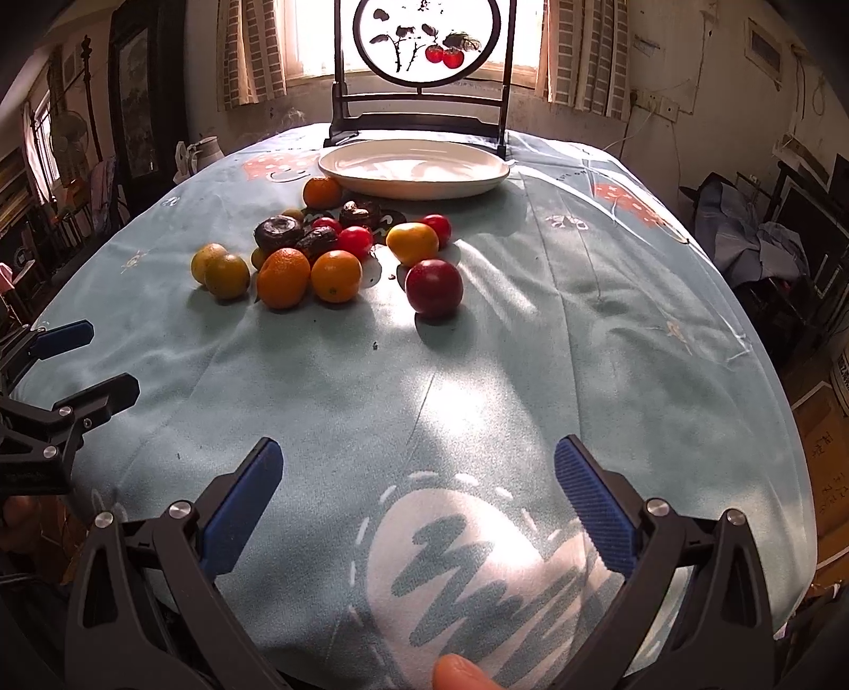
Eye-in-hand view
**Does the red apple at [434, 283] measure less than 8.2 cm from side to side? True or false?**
true

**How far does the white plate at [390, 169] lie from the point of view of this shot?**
42.4 cm

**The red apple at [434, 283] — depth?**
20.8 cm

